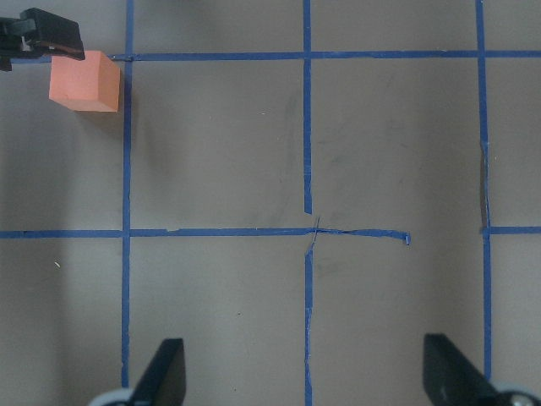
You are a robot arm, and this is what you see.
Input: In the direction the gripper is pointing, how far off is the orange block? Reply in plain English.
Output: 32.8 centimetres forward.
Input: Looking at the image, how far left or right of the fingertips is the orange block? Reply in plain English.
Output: About 24.0 centimetres left.
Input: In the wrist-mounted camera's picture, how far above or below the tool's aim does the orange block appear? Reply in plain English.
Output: Roughly 16.8 centimetres up.
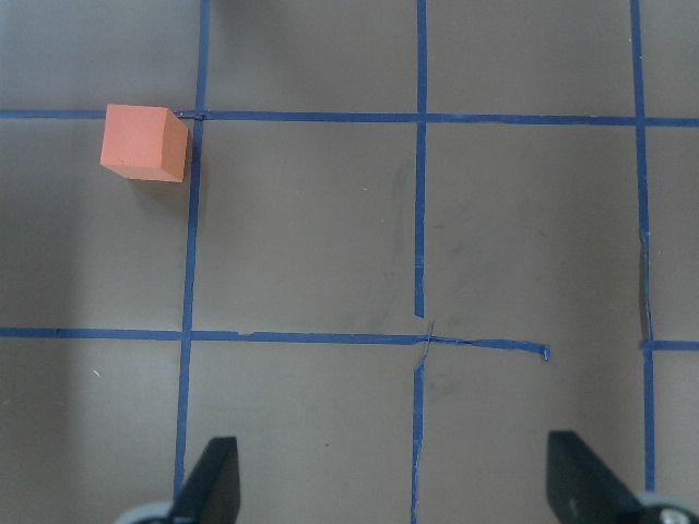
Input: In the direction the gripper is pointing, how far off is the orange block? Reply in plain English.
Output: 34.4 centimetres forward.
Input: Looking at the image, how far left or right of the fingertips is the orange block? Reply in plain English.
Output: About 21.5 centimetres left.
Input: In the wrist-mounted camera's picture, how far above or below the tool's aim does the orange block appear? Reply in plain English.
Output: Roughly 13.8 centimetres up.
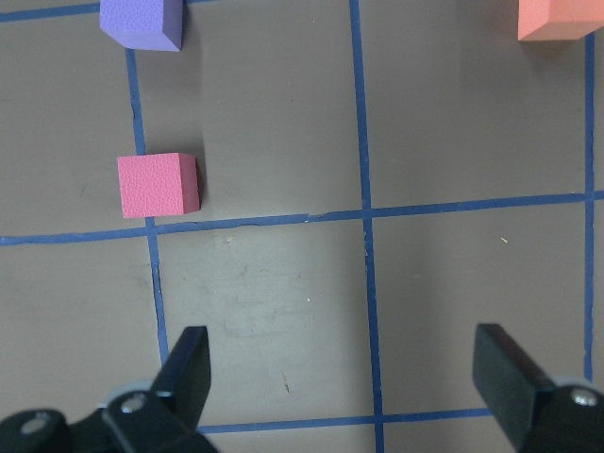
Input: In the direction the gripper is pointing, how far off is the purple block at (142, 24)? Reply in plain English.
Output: 28.0 centimetres forward.
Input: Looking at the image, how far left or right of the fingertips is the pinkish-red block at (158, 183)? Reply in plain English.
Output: About 16.4 centimetres left.
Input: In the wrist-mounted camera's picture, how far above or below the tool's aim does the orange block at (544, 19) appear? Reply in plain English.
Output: Roughly 17.3 centimetres up.
